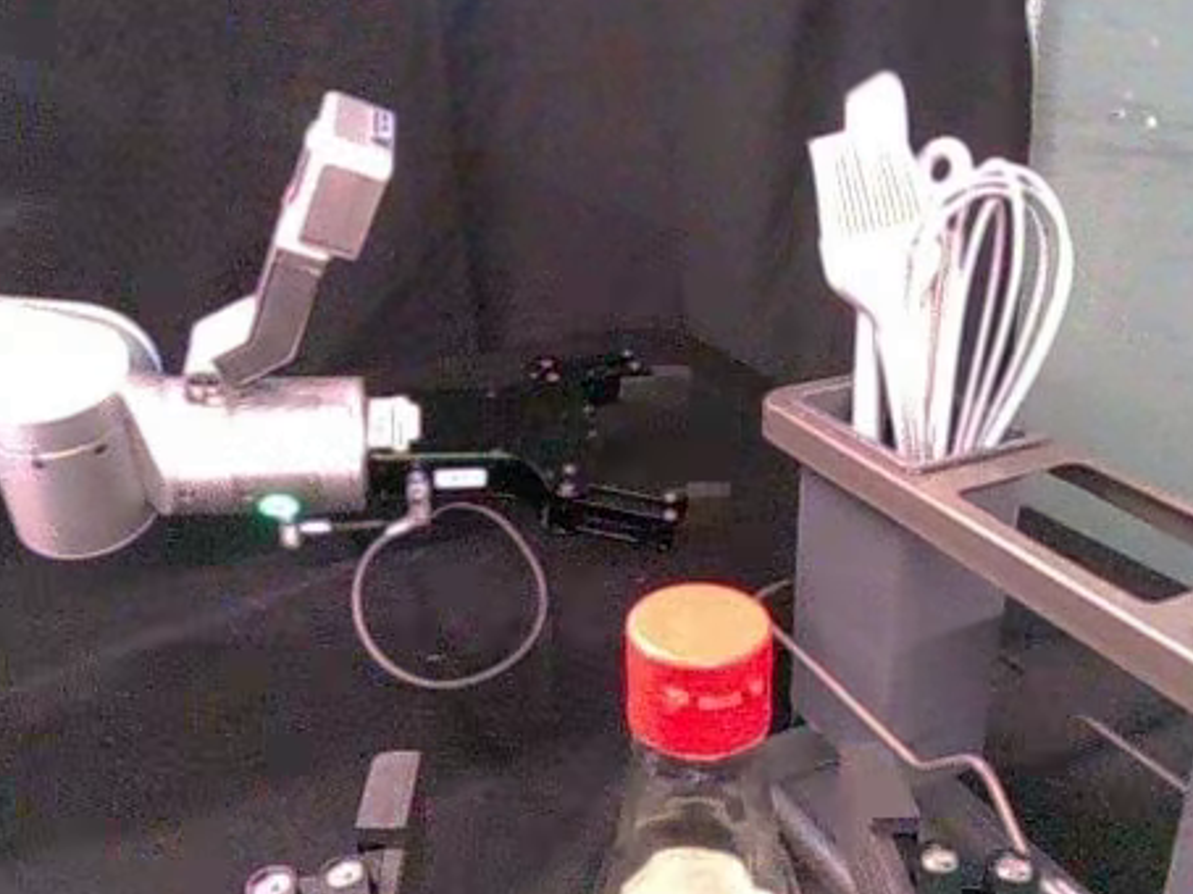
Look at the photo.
### Quick check: width of the red cap near [700, 640]?
1) 2.8 centimetres
2) 1.7 centimetres
1) 2.8 centimetres

### Quick one: depth of the red cap near [700, 640]?
1) 5.8 centimetres
2) 20.0 centimetres
3) 10.8 centimetres
2) 20.0 centimetres

